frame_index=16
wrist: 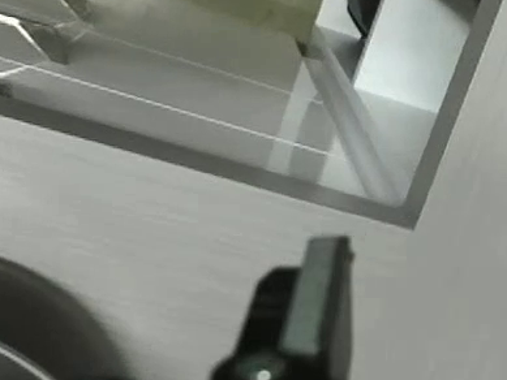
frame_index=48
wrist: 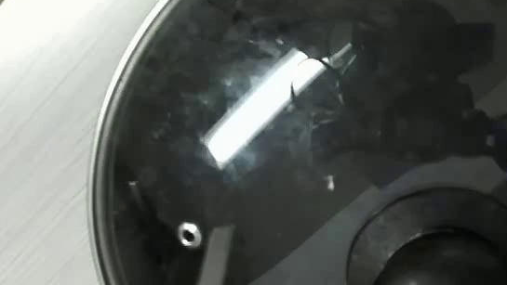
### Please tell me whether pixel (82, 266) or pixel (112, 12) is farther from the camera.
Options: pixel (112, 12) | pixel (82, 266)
pixel (82, 266)

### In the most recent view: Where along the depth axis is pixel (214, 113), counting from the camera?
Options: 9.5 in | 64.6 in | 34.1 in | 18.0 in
9.5 in

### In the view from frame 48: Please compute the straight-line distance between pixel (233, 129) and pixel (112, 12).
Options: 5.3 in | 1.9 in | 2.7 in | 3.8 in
5.3 in

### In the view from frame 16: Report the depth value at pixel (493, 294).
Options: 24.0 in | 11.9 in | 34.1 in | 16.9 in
24.0 in

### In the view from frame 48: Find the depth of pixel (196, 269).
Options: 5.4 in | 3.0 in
5.4 in

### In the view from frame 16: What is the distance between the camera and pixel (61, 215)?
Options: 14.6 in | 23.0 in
23.0 in

